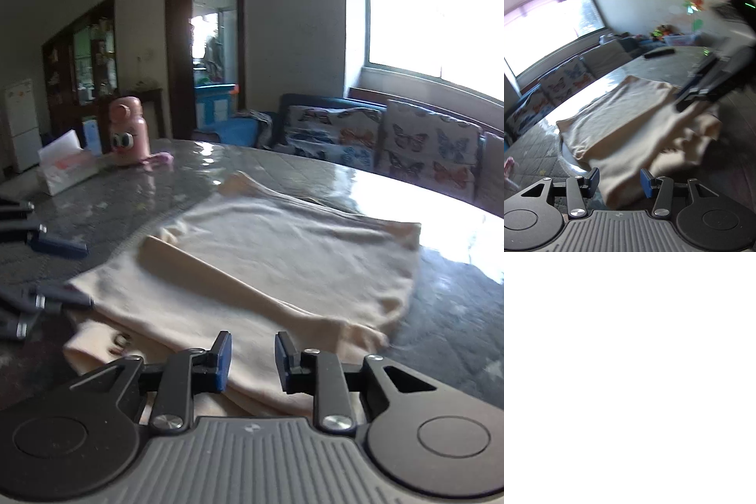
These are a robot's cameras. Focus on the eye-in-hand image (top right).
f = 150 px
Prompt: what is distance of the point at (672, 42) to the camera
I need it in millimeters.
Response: Approximately 1471 millimeters.

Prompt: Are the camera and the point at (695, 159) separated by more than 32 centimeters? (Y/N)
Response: N

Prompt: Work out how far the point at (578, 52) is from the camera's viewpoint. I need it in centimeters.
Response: Somewhere near 225.0 centimeters.

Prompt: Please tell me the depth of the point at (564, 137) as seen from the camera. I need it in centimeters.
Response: The camera is 31.5 centimeters from the point at (564, 137).

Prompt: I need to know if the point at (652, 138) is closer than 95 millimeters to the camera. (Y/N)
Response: N

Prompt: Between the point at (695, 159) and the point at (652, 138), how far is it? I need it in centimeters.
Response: It's about 7.2 centimeters.

